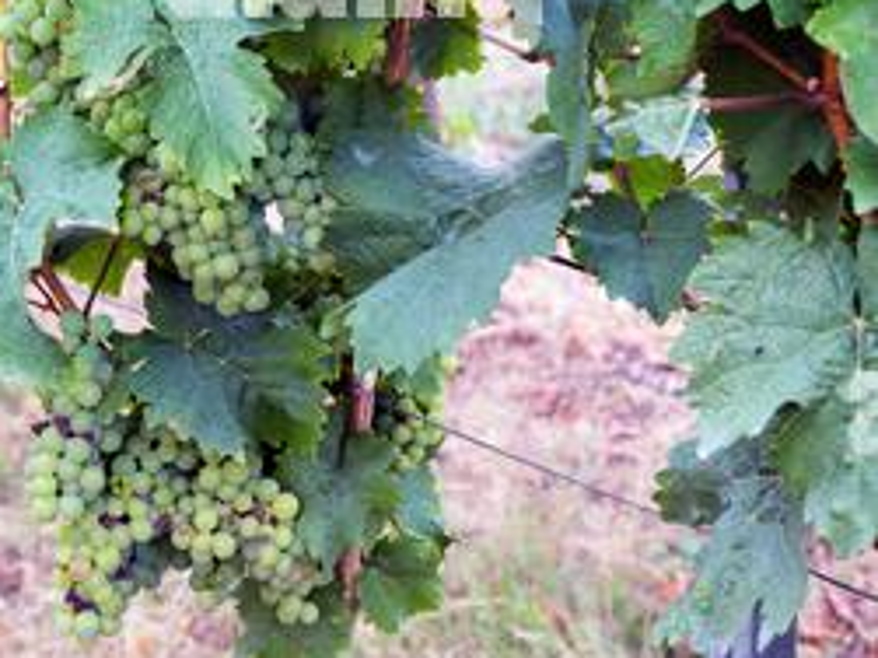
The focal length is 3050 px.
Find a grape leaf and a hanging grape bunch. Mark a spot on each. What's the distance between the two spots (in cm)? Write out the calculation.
Grape leaf: at (1, 239), depth ≈ 137.3 cm
Hanging grape bunch: at (152, 502), depth ≈ 143.4 cm
Offset in the image plane ≈ 14.3 cm
Depth offset = 143.4 - 137.3 = 6.1 cm
Total distance = √(offset in the image plane² + depth offset²) = √(14.3² + 6.1²) = 15.5 cm
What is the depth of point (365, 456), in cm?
149.0
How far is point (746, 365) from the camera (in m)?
1.216
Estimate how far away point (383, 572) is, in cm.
154.4
